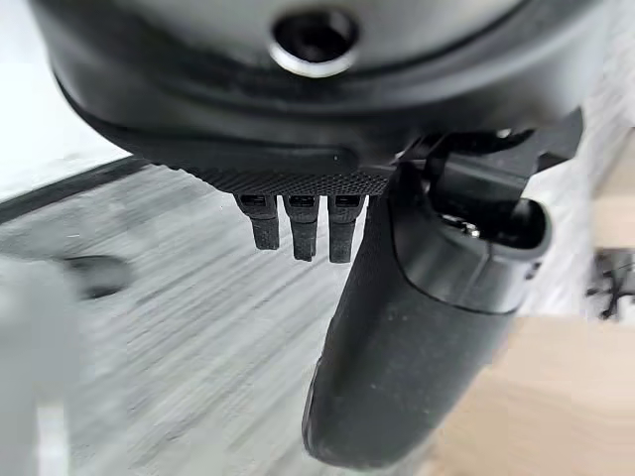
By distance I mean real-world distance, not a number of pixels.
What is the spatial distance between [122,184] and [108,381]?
1.064 ft

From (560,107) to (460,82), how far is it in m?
0.018

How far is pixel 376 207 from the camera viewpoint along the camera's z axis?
0.203 feet

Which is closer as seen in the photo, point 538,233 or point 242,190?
point 538,233

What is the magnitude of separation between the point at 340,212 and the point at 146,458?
63.4 cm

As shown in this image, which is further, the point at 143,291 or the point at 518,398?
the point at 518,398

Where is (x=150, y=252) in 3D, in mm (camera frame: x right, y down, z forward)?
(-318, 3, 526)

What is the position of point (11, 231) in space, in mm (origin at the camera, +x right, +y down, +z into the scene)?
(-461, -27, 427)

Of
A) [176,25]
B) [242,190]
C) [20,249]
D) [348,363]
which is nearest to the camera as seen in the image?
[176,25]

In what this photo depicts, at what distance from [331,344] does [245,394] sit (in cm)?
64.1

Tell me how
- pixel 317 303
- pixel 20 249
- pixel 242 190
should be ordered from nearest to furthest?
pixel 242 190 → pixel 20 249 → pixel 317 303

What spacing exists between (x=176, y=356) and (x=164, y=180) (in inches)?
12.52

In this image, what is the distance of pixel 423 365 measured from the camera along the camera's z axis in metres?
0.062

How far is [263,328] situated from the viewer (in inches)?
25.53

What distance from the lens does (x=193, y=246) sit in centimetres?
56.7

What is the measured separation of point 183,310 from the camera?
557 millimetres

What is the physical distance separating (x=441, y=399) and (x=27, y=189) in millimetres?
612

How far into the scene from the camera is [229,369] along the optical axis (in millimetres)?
606

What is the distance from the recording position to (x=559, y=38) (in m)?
0.036

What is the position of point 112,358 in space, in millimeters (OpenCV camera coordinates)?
(-362, 178, 496)

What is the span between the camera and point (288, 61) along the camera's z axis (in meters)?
0.044

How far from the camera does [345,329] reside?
0.228 feet
